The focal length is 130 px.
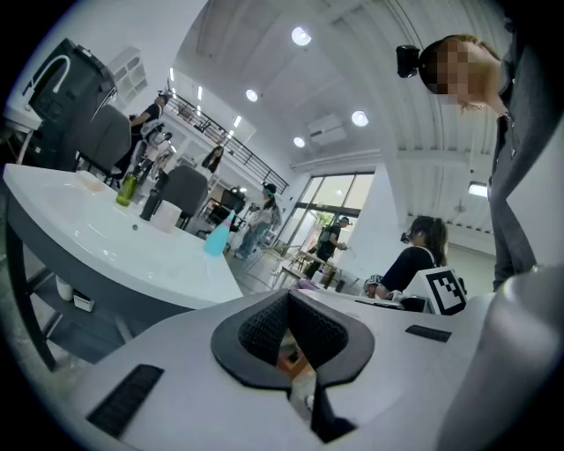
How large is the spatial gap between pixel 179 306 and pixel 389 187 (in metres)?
4.64

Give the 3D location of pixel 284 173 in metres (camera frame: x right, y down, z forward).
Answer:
(-0.041, -2.865, 7.179)

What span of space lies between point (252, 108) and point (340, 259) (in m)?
7.12

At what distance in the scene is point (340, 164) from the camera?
5.00m

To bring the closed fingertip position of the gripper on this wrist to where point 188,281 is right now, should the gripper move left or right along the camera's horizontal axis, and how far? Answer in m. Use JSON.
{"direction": "left", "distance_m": 0.229}

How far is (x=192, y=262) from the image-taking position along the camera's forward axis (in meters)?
0.34

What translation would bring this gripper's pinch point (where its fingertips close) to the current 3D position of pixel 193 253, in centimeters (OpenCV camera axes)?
(-31.3, 4.4, 27.9)

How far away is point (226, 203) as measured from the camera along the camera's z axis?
2.43 m

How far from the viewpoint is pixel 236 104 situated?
4.72 m

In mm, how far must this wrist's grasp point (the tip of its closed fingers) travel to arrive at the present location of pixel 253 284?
1677

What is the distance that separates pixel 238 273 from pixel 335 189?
493.7 centimetres

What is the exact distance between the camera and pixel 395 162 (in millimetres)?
1490

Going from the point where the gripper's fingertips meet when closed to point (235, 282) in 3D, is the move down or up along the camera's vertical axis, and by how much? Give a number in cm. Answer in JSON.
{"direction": "down", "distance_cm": 12.7}

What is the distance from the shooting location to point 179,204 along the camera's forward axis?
104.6 cm

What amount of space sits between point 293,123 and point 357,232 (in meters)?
5.29

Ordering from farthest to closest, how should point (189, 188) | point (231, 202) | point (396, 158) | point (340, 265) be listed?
point (340, 265) → point (231, 202) → point (396, 158) → point (189, 188)

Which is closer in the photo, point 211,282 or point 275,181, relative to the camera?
point 211,282

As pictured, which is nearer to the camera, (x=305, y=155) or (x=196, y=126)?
(x=196, y=126)

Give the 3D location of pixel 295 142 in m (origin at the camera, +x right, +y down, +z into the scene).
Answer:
(0.485, -3.721, 5.477)

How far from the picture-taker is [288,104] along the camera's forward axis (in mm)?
4310

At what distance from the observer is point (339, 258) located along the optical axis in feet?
11.15

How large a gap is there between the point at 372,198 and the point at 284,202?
4.28 meters

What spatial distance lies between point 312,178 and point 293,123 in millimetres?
2828

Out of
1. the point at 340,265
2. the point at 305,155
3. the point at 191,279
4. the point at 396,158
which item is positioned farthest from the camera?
the point at 305,155

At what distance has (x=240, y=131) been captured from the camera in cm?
550.1

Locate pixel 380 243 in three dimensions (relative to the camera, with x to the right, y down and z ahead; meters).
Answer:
(2.318, 0.475, 2.826)

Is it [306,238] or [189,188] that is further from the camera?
[306,238]
